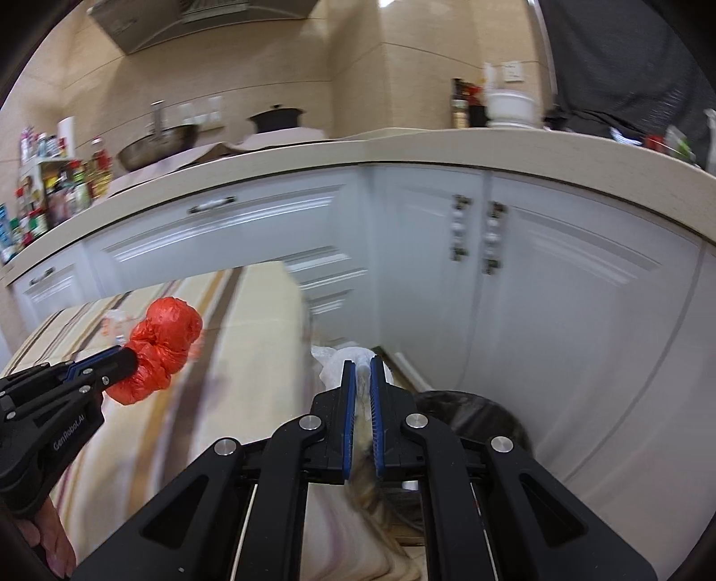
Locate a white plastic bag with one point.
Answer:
(340, 360)

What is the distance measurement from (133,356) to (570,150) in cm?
43.9

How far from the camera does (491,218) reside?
0.362 meters

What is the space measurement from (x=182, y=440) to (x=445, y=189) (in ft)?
1.733

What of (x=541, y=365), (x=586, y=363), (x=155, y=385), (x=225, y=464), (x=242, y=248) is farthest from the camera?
(x=242, y=248)

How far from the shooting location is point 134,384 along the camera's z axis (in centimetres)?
12.9

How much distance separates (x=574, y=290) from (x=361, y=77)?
95.6cm

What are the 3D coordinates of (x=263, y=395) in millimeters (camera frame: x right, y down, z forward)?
(-83, 80, 213)

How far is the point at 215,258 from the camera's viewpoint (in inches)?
24.28

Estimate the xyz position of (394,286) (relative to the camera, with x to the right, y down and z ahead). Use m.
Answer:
(0.091, -0.041, 0.774)

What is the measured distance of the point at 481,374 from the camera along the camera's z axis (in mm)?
513

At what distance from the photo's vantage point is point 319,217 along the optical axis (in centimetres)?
69.7

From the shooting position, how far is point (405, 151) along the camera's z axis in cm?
49.9

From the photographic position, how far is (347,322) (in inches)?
35.23

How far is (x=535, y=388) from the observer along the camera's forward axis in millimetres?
382

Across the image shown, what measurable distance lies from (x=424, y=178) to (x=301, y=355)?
421 mm

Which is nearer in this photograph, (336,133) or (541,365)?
(541,365)

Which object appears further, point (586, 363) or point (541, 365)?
point (541, 365)
